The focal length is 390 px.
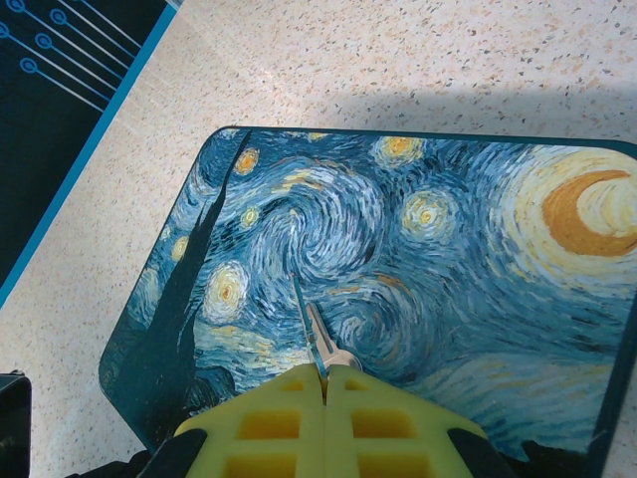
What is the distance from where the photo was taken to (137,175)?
39.6 centimetres

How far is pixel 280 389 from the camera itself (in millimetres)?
78

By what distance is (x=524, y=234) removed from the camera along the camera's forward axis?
0.287ft

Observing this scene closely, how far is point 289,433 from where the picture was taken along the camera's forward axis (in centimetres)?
7.2

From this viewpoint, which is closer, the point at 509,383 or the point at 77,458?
the point at 509,383

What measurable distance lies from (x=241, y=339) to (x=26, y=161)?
0.56 meters

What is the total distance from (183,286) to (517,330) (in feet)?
0.39

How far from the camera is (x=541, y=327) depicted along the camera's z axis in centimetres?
8.0

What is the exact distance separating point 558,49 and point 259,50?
24.8 cm

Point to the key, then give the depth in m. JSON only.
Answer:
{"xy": [311, 324], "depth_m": 0.112}

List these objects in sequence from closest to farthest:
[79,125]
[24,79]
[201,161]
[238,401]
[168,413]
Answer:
[238,401]
[168,413]
[201,161]
[24,79]
[79,125]

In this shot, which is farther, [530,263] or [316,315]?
[316,315]

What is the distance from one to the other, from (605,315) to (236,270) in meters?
0.11

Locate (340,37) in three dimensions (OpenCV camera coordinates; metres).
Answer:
(0.015, -0.151, 0.285)

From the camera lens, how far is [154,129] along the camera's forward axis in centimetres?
41.3

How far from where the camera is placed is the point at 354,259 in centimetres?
11.1

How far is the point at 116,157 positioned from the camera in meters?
0.45

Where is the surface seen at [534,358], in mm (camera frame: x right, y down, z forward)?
(44, 23, 79)
